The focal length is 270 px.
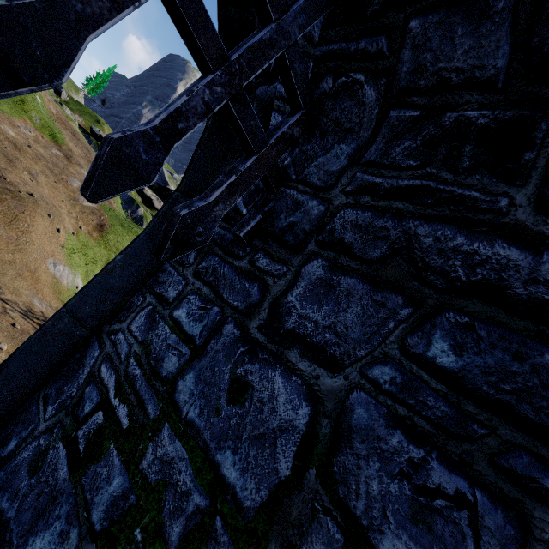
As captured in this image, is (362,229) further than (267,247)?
No

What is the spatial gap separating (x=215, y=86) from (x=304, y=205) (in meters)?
0.85

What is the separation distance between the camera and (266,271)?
6.15 feet

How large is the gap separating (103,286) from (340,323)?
6.89ft

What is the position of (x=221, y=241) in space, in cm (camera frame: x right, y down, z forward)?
(-44, -28, 229)

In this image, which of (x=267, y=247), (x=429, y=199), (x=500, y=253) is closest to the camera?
(x=500, y=253)

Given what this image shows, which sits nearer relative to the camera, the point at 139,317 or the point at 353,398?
the point at 353,398

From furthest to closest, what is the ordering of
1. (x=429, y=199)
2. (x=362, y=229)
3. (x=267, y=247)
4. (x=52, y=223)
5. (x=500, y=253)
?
(x=52, y=223) → (x=267, y=247) → (x=362, y=229) → (x=429, y=199) → (x=500, y=253)

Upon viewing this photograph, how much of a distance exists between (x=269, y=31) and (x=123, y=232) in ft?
85.2

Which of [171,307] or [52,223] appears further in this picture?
[52,223]

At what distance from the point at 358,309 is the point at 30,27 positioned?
177 centimetres

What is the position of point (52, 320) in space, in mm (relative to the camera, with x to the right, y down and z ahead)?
(-1920, 397, 2377)

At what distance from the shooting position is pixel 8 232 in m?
11.8

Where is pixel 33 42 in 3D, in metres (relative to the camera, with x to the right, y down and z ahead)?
(-0.90, -0.87, 1.03)

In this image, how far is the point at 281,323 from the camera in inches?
63.6

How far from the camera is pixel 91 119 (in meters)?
52.0

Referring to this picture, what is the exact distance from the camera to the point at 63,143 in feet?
91.3

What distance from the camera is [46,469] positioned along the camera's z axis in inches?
69.1

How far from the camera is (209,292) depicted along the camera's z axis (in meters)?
2.07

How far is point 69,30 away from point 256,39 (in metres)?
0.92

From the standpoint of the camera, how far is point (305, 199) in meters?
1.88

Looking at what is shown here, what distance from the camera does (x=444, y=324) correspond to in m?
1.19

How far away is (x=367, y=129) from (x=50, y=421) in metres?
2.96
